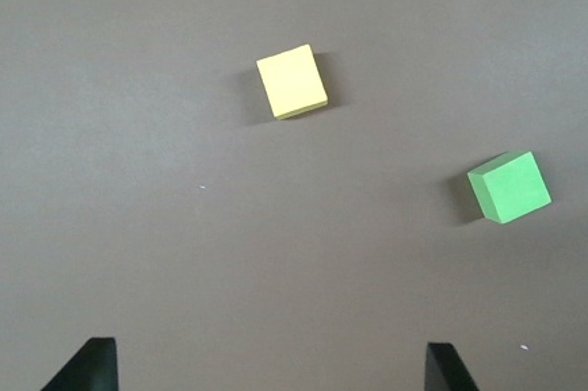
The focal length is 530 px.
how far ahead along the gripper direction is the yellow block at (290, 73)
41.4 cm
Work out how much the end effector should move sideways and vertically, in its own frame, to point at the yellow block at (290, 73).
0.6 cm to the left and 13.1 cm up
